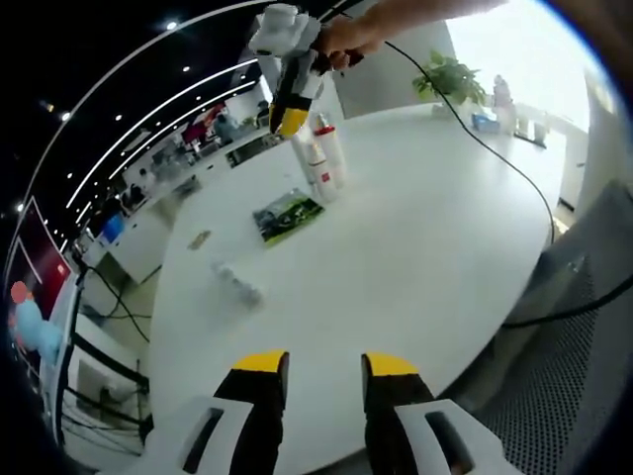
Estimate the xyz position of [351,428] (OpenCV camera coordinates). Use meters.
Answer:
(0.022, 0.144, 0.133)

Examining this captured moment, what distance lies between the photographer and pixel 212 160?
6.121 ft

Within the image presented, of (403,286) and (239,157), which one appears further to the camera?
(239,157)

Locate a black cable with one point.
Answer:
[498, 158]

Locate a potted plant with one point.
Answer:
(452,80)

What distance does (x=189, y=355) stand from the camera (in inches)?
8.96

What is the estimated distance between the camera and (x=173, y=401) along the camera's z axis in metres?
0.177

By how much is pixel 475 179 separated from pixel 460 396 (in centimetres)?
38.1

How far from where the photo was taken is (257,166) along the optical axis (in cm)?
77.5

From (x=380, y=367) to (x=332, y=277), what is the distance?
173 mm

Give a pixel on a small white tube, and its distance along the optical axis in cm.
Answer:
[239, 281], 25.9 cm

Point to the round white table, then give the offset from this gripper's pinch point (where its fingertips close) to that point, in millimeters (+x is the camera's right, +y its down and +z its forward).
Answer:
(425,257), offset (123, -52, 110)

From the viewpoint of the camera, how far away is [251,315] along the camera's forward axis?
25.1cm

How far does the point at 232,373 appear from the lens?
0.077 m

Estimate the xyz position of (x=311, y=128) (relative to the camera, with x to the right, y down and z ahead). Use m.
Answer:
(-0.028, -0.242, 0.334)

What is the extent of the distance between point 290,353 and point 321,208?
0.814 ft

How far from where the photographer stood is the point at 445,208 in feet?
0.930

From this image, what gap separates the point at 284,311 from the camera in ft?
0.793

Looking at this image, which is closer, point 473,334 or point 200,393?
point 473,334

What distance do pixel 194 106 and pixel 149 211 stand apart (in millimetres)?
3912

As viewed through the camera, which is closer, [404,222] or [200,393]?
[200,393]
